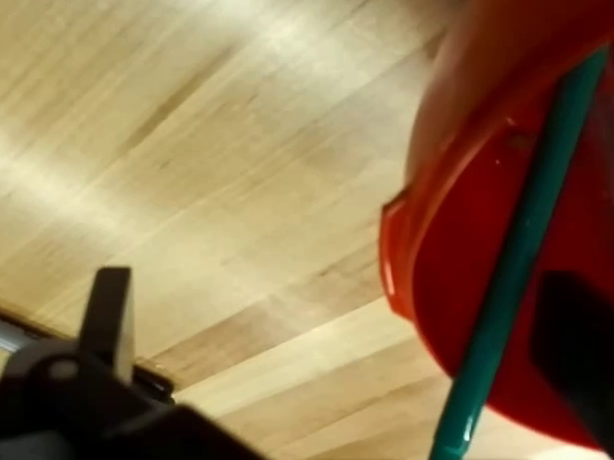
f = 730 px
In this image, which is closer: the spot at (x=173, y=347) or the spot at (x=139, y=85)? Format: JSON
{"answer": "spot at (x=139, y=85)"}
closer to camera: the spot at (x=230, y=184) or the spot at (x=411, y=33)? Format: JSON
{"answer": "spot at (x=411, y=33)"}
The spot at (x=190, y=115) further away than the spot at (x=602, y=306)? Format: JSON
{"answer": true}
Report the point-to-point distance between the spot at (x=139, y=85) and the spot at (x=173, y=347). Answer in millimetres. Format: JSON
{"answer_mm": 134}
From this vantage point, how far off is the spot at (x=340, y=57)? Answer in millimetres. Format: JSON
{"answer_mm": 203}
